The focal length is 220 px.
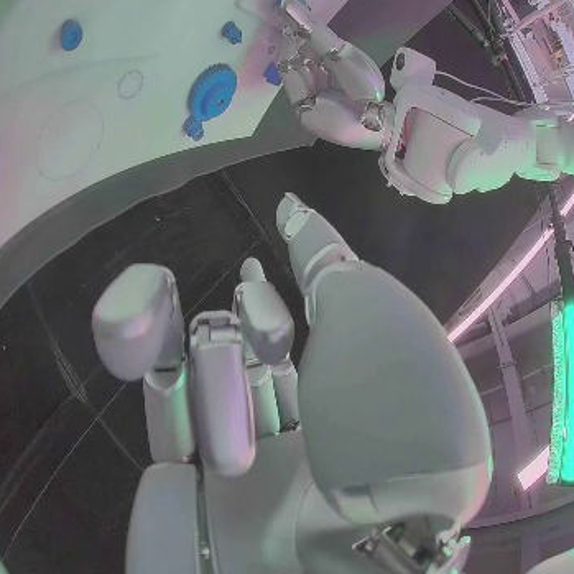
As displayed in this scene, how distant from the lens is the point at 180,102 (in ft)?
0.67

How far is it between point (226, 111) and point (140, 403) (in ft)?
2.28

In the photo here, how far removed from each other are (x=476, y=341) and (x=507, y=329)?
18.92 inches

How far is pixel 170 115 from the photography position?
0.21 meters

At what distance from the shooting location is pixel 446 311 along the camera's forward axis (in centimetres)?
109.4

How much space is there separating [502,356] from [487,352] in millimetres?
477

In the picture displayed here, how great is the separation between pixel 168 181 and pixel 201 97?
137 millimetres

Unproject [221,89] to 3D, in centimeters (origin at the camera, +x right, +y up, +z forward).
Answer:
(-8.0, 17.8, 21.2)

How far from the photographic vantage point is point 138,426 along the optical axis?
0.57m

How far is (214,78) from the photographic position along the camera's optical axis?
0.20m

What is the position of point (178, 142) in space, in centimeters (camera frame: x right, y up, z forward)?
(-14.5, 15.0, 25.3)

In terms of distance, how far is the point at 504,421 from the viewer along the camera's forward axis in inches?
64.18

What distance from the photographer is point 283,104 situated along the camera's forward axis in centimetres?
38.1

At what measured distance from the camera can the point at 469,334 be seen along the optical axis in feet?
7.58

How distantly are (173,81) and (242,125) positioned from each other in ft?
0.60

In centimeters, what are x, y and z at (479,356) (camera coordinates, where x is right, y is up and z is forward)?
(255.0, -73.5, 218.0)

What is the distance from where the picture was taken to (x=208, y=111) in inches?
8.83

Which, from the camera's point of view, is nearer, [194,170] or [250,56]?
[250,56]

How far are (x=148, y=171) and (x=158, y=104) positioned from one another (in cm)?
9.0
